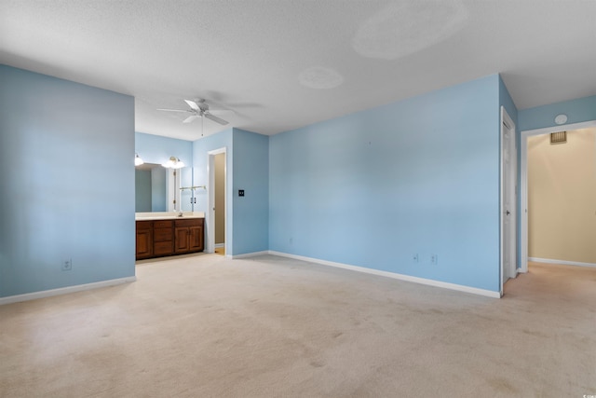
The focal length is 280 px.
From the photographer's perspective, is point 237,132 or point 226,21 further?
point 237,132

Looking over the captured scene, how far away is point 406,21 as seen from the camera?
2387mm

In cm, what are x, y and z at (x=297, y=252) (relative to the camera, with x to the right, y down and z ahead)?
(-1, 111, 586)

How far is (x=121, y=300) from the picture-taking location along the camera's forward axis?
3271 millimetres

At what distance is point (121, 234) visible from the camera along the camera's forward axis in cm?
402

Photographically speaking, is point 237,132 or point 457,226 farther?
point 237,132

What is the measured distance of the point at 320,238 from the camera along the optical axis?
540cm

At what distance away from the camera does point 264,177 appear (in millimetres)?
6473

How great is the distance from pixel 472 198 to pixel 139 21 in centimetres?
405

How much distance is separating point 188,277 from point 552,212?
6.65 m

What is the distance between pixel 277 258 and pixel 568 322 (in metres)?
4.36

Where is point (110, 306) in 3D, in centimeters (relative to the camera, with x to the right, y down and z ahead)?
(-207, 118, 309)

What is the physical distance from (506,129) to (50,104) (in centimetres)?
611

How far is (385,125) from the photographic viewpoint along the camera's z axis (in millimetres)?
4457

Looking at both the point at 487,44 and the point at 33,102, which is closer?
the point at 487,44

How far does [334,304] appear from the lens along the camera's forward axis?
3154mm

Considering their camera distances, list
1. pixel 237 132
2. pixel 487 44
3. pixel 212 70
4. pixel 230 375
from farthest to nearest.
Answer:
pixel 237 132 > pixel 212 70 > pixel 487 44 > pixel 230 375

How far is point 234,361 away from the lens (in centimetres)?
202

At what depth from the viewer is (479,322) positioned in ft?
8.68

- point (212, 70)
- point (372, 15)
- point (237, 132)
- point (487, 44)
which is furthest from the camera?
point (237, 132)

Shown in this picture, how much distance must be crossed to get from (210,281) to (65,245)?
6.11 ft

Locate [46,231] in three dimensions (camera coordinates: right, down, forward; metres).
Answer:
(-3.08, 0.40, 3.42)

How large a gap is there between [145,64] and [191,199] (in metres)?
4.20
